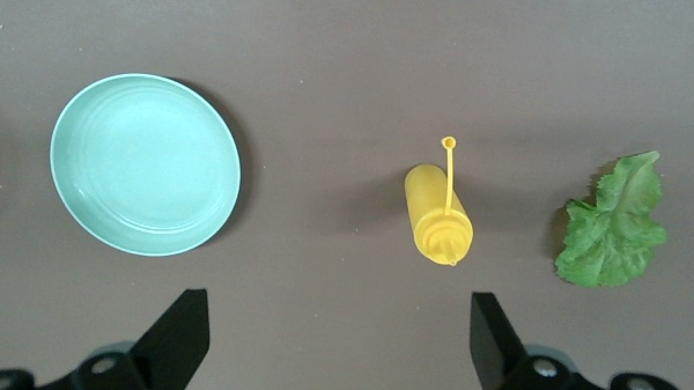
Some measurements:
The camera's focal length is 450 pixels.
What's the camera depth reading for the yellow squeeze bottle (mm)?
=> Roughly 351 millimetres.
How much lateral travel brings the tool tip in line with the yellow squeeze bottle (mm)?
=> Right 66 millimetres.
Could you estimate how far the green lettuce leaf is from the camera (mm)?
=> Roughly 502 millimetres.
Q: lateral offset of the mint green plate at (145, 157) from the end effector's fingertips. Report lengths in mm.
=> Left 235 millimetres.
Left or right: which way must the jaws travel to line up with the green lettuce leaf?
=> Right.
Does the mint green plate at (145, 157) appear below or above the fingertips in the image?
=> Above.
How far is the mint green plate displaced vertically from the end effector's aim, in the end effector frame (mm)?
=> Up 2 millimetres.
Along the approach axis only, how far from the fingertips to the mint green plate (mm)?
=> Roughly 326 millimetres.
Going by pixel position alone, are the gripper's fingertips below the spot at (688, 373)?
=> No.
